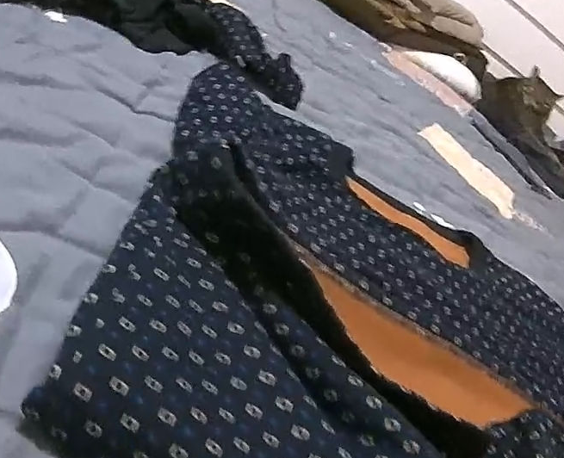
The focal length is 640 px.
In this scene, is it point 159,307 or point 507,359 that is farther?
point 507,359

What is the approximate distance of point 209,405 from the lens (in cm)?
22.1

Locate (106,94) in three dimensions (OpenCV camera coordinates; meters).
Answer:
(-0.125, -0.100, 0.447)

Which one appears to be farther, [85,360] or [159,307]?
[159,307]

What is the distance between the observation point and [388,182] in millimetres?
664

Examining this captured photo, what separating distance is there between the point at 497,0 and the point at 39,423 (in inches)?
74.02

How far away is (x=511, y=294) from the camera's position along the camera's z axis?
0.60 meters

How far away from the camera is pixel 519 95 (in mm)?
1701

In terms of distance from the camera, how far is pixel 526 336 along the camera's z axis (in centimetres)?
51.1

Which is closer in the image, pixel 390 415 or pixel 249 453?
pixel 249 453

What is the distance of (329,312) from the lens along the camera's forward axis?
0.925 ft

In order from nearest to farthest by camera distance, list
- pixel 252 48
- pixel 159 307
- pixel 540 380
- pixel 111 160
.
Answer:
pixel 159 307
pixel 111 160
pixel 540 380
pixel 252 48

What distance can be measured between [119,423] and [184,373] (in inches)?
1.33

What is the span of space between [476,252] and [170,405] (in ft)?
1.56

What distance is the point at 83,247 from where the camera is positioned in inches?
11.82

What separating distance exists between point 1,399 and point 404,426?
0.16m

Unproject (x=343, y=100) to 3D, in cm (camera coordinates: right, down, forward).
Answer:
(8.2, -17.4, 85.4)

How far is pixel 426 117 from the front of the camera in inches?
44.26

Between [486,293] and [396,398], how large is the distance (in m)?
0.27

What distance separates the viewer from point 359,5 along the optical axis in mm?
1467

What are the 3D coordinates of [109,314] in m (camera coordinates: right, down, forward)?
(-0.062, 0.029, 0.223)

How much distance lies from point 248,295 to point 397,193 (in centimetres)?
38.4

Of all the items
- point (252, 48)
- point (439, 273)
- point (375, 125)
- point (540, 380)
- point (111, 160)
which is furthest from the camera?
point (375, 125)
